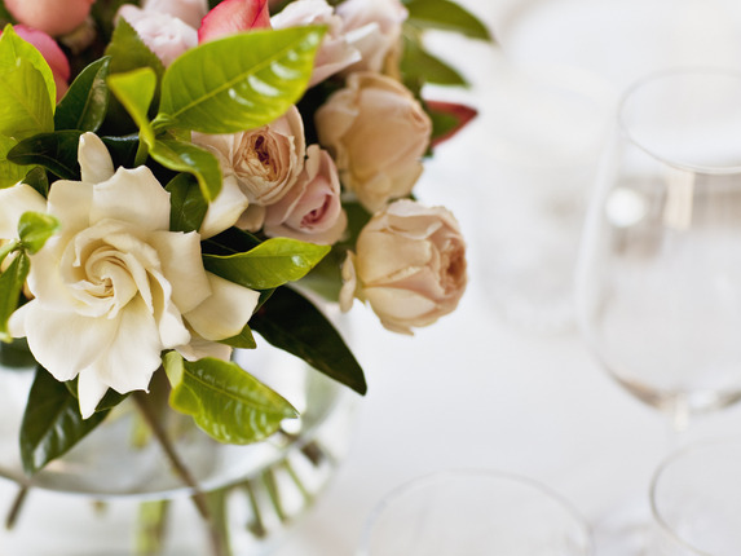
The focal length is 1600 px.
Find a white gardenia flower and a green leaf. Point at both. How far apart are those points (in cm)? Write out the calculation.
White gardenia flower: pixel (119, 283), depth ≈ 47.2 cm
Green leaf: pixel (238, 80), depth ≈ 44.8 cm
Gap in the image plane ≈ 6.7 cm
Depth gap = 47.2 - 44.8 = 2.4 cm
Straight-line distance = √(gap in the image plane² + depth gap²) = √(6.7² + 2.4²) = 7.1 cm
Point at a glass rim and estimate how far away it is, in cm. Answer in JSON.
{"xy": [713, 73], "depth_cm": 66.6}
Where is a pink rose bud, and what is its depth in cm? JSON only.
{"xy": [43, 48], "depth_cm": 52.7}
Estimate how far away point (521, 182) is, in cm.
84.9
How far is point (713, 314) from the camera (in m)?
0.661
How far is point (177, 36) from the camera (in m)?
0.522
